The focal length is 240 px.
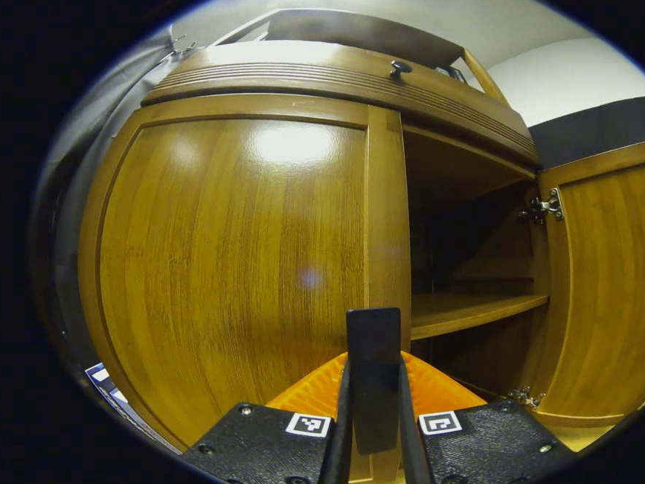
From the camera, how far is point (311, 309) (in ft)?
0.476

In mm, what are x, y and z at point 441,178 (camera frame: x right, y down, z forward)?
(176, -112, 305)

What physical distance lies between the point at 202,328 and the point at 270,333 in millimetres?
47

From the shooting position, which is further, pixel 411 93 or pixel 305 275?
pixel 411 93

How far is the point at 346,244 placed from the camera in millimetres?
157

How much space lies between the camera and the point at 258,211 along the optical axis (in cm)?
14.8

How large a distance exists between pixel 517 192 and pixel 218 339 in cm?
45.0

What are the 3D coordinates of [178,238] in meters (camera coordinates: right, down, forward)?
(-0.097, -0.004, 0.134)

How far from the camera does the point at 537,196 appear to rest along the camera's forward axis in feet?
0.782

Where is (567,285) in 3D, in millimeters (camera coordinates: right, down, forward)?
(328, 69, 177)

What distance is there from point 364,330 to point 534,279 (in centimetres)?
32.6

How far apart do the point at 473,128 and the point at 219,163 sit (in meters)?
0.265

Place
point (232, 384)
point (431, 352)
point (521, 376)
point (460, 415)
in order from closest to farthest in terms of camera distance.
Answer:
point (460, 415)
point (232, 384)
point (521, 376)
point (431, 352)

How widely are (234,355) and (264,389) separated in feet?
0.115

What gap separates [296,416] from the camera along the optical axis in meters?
0.063

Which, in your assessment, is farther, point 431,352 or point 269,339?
point 431,352

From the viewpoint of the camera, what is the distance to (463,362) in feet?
1.237

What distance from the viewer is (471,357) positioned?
1.176 feet

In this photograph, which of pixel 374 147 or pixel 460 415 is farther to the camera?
pixel 374 147

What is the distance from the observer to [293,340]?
0.139 meters

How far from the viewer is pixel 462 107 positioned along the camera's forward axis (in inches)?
8.01

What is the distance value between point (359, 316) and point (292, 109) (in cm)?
17.9

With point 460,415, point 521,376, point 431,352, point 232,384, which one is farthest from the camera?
point 431,352
